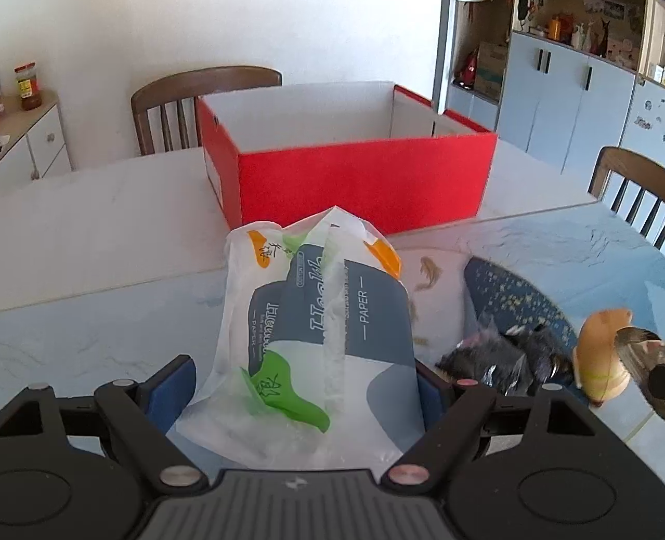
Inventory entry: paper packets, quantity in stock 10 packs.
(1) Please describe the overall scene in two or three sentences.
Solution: A table in a domestic room holds an open red box with a pale interior, a plastic-wrapped packet of paper between the jaws of a black gripper, and some smaller items to the right, including a crumpled black plastic bag. Wooden chairs stand around the table. White cabinets and a pale wall are visible in the background.
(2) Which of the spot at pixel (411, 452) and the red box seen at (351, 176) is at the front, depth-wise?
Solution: the spot at pixel (411, 452)
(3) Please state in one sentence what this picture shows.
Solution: The picture shows a black gripper at a packet of paper in white, grey and green plastic wrapping, with an open red box behind it on a table.
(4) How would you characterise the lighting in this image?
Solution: Bright, soft indoor lighting.
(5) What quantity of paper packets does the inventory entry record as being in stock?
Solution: 10 packs.
